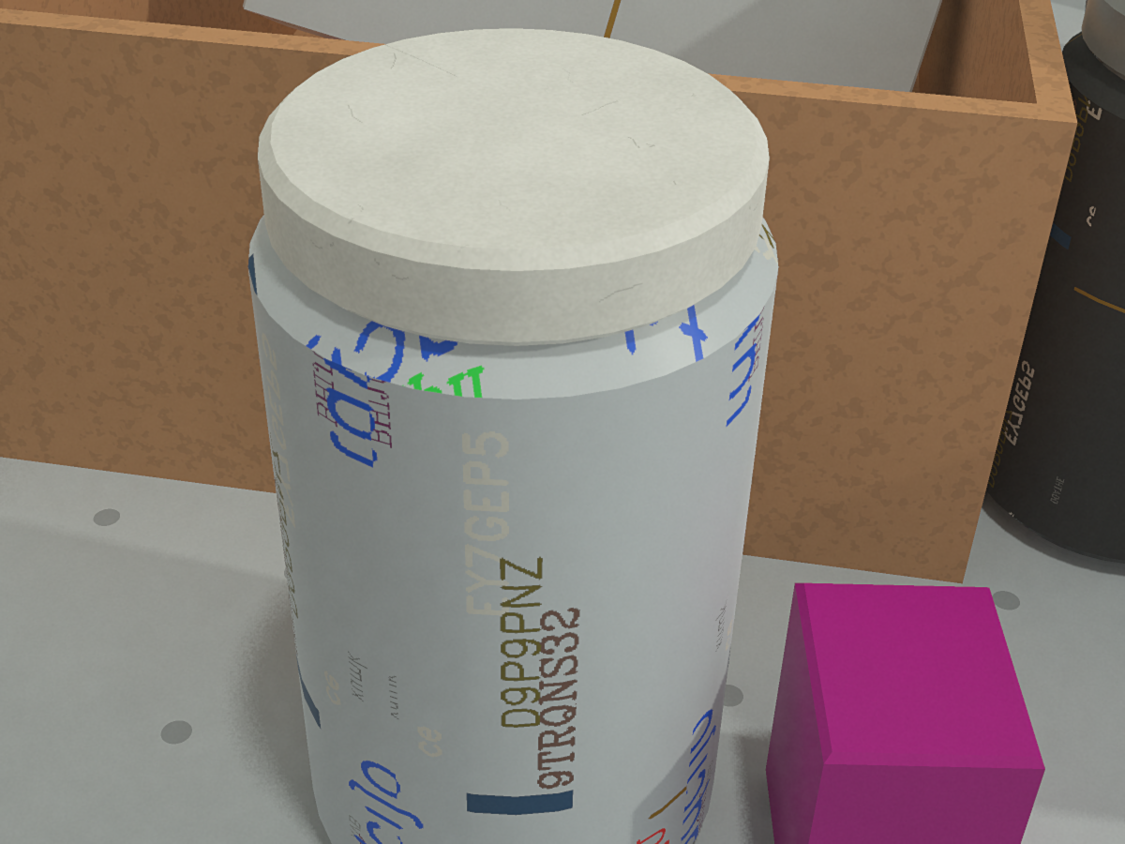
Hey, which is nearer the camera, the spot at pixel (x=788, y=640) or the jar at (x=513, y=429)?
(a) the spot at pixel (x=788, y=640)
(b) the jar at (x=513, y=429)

b

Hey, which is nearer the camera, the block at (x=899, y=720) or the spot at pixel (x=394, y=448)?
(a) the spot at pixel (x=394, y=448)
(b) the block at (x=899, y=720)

a

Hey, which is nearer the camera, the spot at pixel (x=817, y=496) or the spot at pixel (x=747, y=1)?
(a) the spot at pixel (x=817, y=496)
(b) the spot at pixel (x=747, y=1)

a

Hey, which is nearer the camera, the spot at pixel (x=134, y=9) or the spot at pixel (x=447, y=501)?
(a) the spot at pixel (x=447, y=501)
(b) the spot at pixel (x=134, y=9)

a

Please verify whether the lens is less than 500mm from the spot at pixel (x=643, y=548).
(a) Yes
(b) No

a

